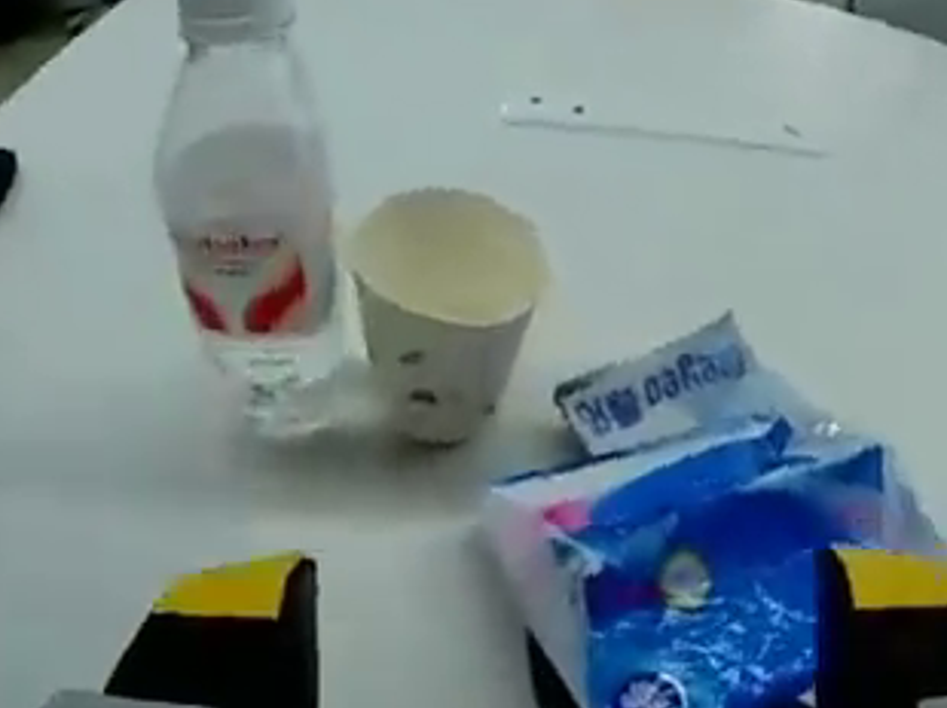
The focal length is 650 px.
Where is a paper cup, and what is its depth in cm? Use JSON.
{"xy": [444, 267], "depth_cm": 21.3}
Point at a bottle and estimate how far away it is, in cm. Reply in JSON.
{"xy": [242, 157], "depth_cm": 15.7}
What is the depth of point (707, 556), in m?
0.185
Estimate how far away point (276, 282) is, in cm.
18.0
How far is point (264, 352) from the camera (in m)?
0.197
